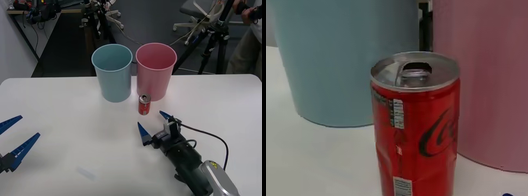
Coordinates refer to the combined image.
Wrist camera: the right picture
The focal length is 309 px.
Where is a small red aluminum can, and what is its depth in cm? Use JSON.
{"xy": [415, 134], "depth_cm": 17.0}
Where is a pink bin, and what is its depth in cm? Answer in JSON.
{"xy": [509, 8], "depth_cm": 18.2}
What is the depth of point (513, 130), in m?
0.225
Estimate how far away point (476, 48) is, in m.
0.209
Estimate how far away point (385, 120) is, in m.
0.174
